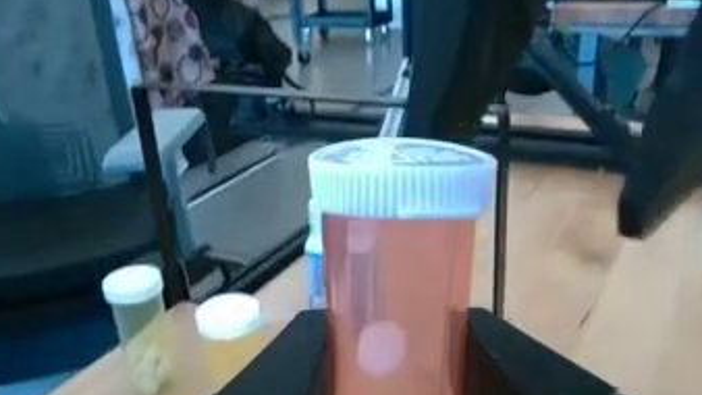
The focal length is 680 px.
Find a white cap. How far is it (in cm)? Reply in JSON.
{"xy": [381, 177], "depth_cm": 9.1}
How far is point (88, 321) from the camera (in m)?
1.066
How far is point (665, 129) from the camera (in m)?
0.100
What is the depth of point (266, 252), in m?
0.574
